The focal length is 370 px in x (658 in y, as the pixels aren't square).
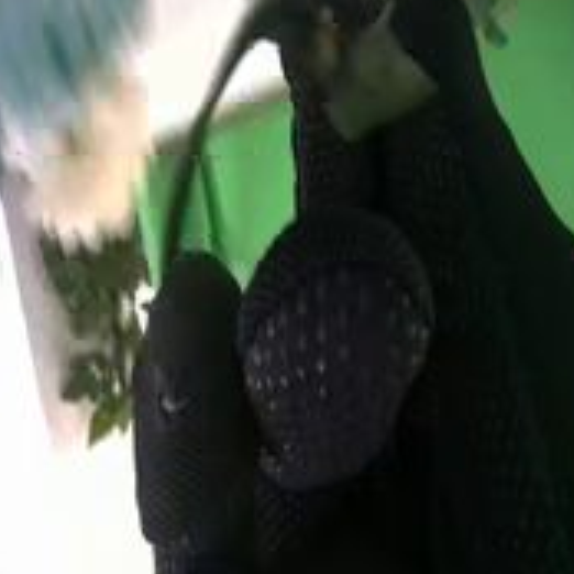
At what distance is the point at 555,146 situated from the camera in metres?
0.93

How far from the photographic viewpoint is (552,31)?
0.87 meters

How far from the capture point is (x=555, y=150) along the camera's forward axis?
926 millimetres

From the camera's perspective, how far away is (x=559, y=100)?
2.956ft

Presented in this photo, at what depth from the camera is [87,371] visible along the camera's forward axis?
2505mm
